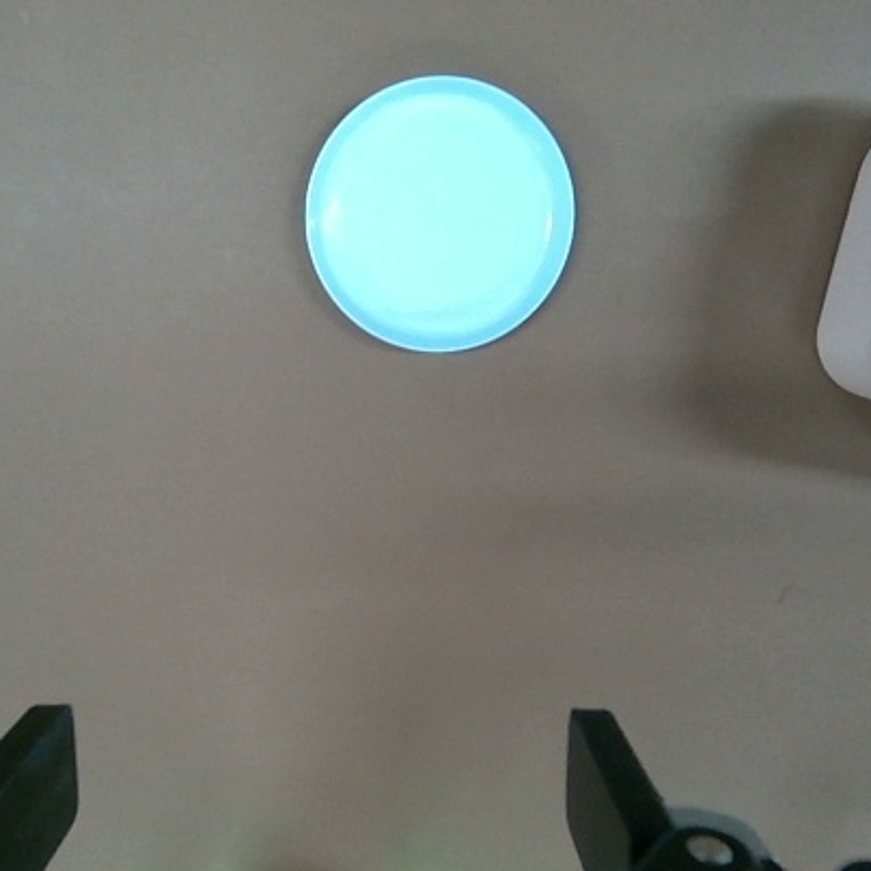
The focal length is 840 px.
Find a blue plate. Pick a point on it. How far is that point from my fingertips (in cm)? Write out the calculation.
Where the fingertips would meet: pixel (321, 756), depth ~ 16.4 cm
Blue plate: pixel (440, 184), depth ~ 58.7 cm
Ahead = object depth - fingertip depth = 58.7 - 16.4 = 42.3 cm
Right of the fingertips ~ 5.8 cm
Down from the fingertips ~ -24.2 cm
Distance = sqrt(ahead**2 + right**2 + down**2) = sqrt(42.3**2 + 5.8**2 + (-24.2)**2) = 49.1 cm
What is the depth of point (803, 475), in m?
0.63
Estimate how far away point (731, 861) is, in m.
0.10
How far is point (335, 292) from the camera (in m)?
0.59
